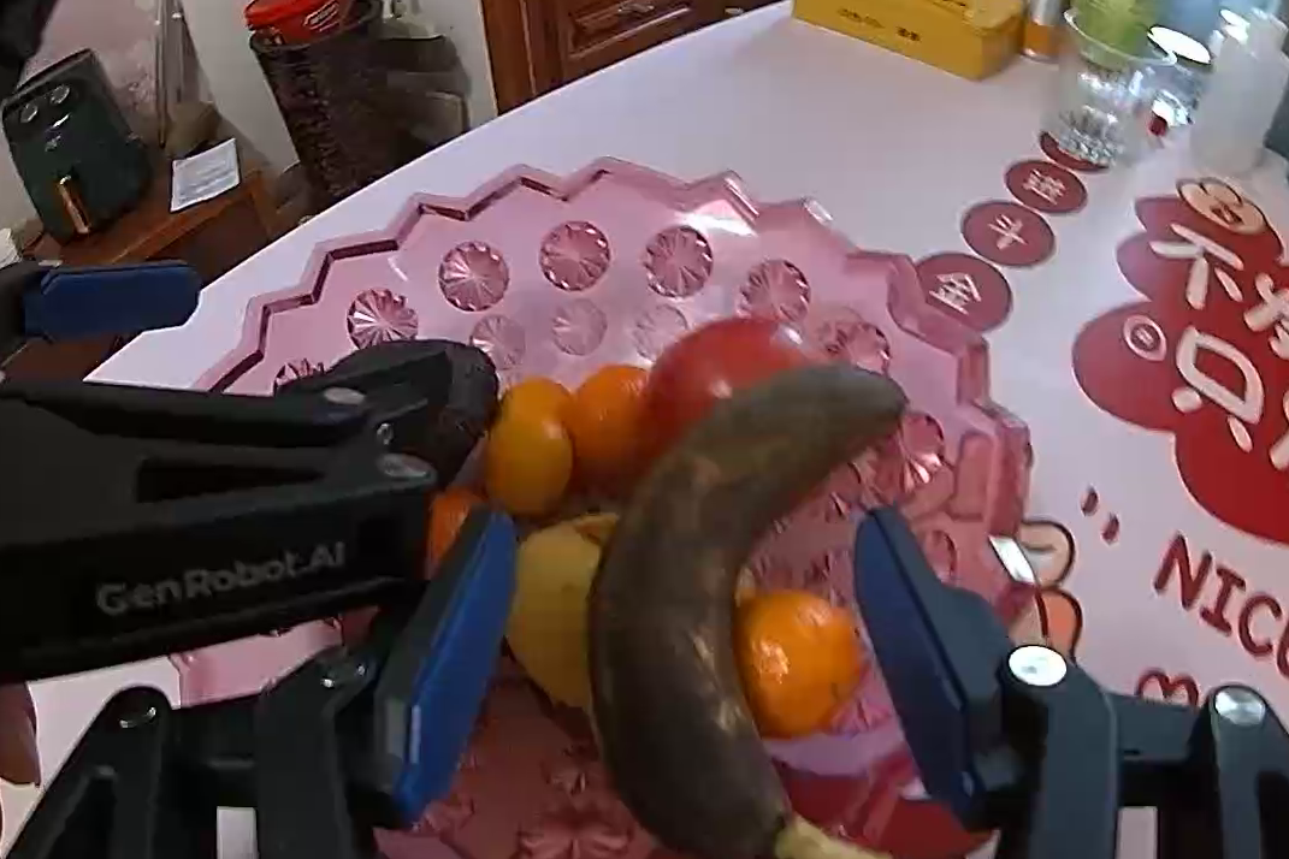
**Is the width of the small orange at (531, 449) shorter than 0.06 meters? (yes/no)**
Yes

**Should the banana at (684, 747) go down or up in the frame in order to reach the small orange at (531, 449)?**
Up

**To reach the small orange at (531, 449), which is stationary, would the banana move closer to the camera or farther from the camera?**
Farther

